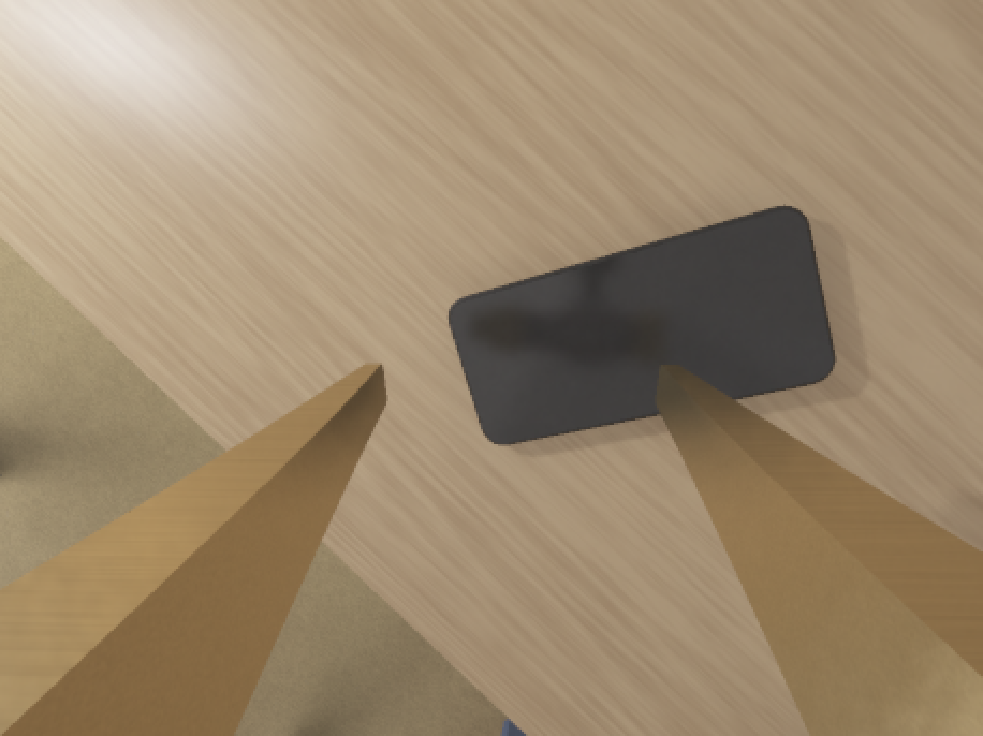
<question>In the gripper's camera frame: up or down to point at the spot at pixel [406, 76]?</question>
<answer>up</answer>
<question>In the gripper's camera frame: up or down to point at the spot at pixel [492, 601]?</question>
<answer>down</answer>
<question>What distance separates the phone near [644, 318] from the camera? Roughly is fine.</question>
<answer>about 18 centimeters</answer>
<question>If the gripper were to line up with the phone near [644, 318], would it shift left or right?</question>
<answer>right</answer>
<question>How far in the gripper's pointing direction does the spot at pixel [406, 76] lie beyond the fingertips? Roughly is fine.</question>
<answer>about 9 centimeters</answer>
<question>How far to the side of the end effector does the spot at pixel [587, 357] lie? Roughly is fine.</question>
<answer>right: 3 centimeters</answer>
